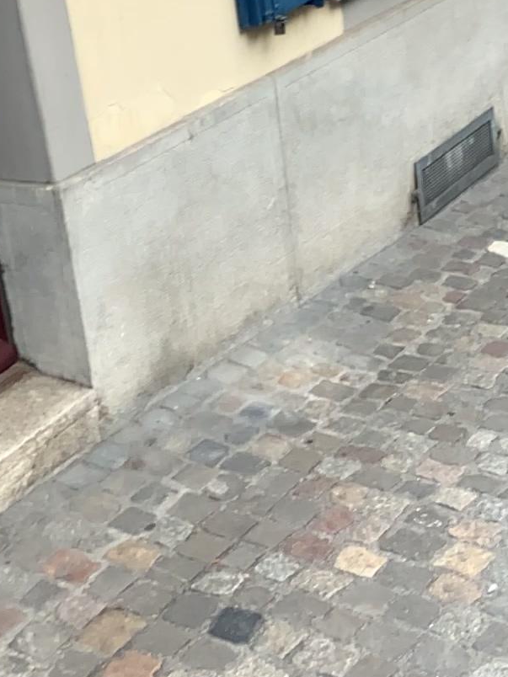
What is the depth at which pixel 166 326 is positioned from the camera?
11.4 ft

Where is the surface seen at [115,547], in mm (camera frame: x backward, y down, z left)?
(-2835, 428, 285)

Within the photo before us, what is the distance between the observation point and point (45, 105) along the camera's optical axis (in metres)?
2.94

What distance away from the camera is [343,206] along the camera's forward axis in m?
4.13

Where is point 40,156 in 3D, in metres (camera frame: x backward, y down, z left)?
(-2.98, -0.40, 0.48)

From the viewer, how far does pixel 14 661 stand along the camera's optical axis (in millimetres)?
2513

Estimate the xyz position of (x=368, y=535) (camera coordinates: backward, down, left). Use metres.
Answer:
(-2.83, 0.40, -0.24)

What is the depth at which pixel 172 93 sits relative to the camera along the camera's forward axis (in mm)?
3363

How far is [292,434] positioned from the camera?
326cm

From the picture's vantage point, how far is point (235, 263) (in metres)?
3.67

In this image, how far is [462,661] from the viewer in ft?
7.93

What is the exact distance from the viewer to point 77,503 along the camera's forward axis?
2.99m
